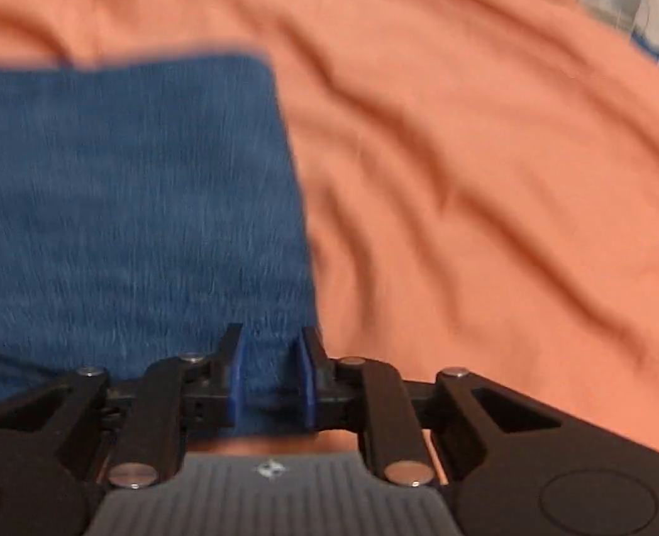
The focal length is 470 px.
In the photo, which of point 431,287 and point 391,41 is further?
point 391,41

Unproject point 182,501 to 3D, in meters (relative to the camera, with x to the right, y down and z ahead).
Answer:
(-0.017, 0.030, 0.052)

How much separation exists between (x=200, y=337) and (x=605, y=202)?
0.27 metres

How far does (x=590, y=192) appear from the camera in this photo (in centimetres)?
27.7

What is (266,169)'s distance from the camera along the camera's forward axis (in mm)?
221

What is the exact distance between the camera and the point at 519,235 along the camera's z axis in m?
0.23

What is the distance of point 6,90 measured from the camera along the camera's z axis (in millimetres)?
218

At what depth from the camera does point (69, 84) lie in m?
0.23

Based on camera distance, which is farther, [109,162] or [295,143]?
[295,143]

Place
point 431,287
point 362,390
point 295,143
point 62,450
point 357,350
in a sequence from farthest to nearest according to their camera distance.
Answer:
point 295,143 > point 431,287 > point 357,350 > point 362,390 > point 62,450

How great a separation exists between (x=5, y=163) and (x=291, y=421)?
18.2 cm

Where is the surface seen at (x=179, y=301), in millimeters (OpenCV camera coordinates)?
(-54, 13, 166)

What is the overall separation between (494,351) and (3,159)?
0.24 m

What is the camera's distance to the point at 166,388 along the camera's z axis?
8.3 centimetres

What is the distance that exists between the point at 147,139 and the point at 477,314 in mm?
176

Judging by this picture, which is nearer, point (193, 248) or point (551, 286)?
point (193, 248)

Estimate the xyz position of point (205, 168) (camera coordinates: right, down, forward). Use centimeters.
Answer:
(-5.8, -4.6, 21.3)

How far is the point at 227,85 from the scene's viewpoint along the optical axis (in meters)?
0.25

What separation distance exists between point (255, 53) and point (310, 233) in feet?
0.47

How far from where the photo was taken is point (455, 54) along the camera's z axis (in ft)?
1.21

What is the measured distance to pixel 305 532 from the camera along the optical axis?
0.161 feet

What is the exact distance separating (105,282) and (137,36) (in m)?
0.21

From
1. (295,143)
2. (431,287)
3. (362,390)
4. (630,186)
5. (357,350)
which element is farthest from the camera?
(630,186)
